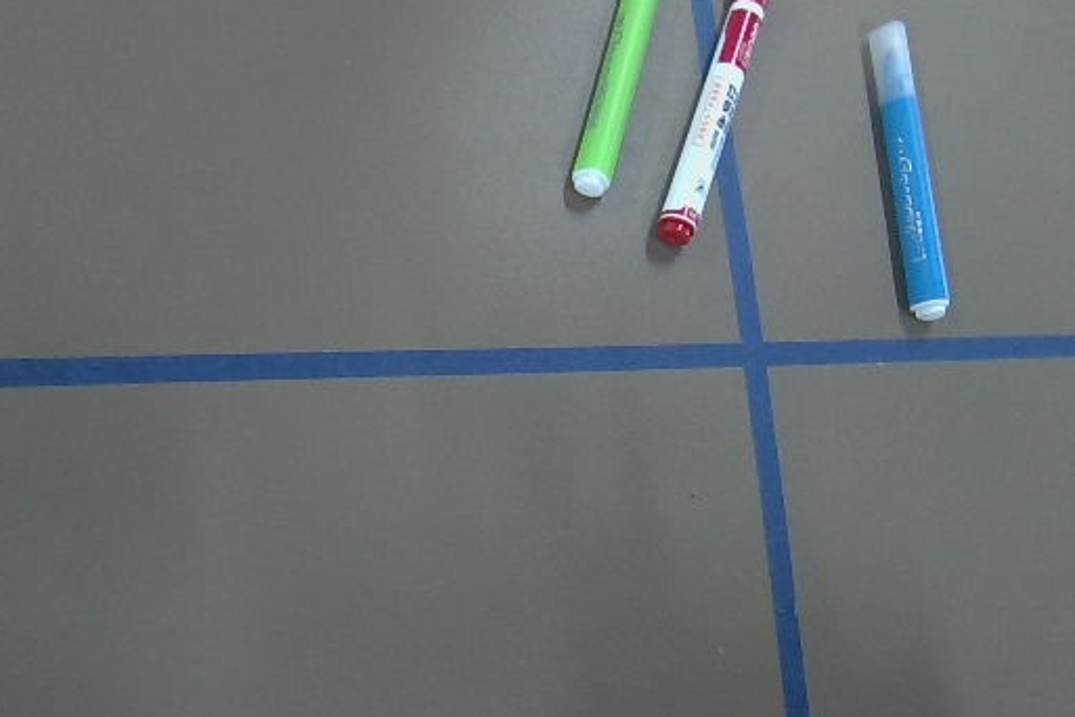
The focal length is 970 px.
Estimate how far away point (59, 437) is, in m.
0.34
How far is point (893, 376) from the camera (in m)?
0.41
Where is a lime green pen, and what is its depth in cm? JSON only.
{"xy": [627, 45], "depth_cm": 39.8}
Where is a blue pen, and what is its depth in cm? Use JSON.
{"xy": [902, 126], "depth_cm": 41.9}
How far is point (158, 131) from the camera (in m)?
0.36
